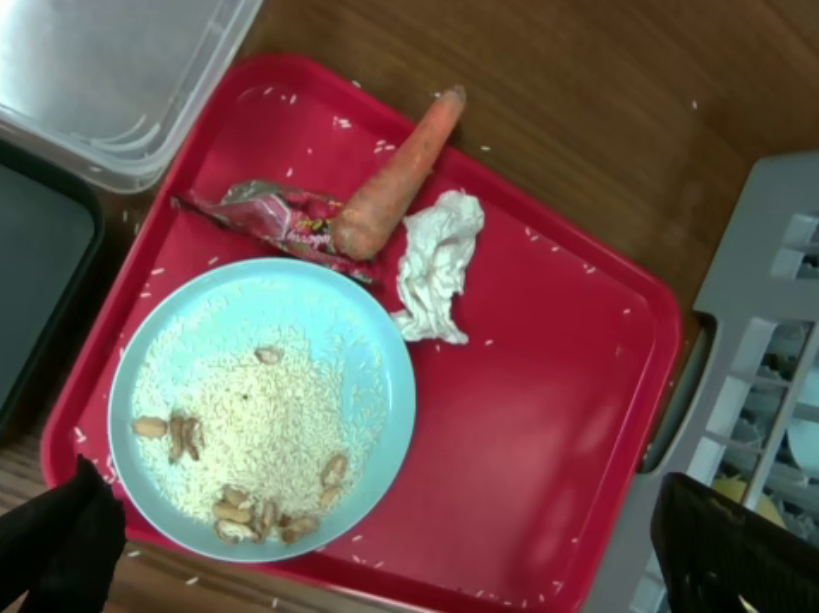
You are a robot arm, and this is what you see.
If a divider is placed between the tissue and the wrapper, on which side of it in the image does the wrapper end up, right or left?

Left

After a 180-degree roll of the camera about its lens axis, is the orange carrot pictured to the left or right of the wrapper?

Left

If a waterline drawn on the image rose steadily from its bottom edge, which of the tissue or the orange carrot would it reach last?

The orange carrot

